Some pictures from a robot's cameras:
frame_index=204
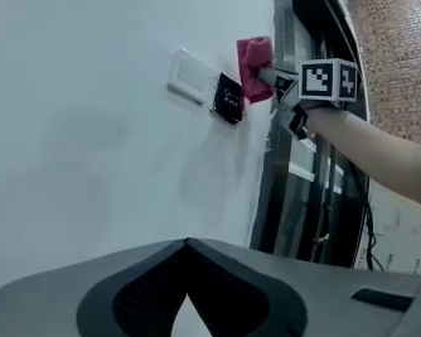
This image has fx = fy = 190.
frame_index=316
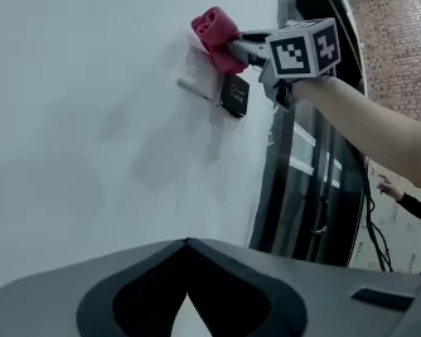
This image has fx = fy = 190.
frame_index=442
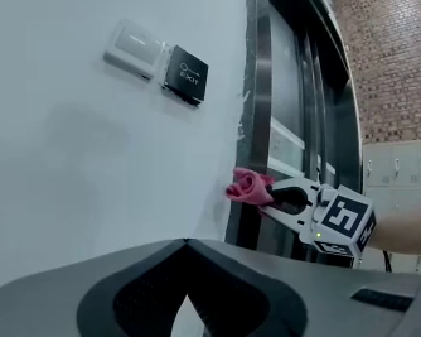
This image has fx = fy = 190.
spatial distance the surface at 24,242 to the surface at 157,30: 38.6 centimetres.
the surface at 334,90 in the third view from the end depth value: 24.4 centimetres.
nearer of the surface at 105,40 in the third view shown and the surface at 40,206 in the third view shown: The surface at 40,206 in the third view shown.
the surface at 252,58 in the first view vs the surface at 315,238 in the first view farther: The surface at 315,238 in the first view.
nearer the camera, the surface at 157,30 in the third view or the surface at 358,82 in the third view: The surface at 157,30 in the third view.
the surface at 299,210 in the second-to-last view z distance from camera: 117.0 centimetres.
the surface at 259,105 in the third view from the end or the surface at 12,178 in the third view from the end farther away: The surface at 259,105 in the third view from the end.
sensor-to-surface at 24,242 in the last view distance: 16.7 centimetres.
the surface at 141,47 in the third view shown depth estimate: 24.9 centimetres.
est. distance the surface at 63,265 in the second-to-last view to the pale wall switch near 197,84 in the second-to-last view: 37.9 centimetres.
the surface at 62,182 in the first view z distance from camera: 21.2 centimetres.
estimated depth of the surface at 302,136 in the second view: 111.6 centimetres.
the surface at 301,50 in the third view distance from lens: 127.6 centimetres.
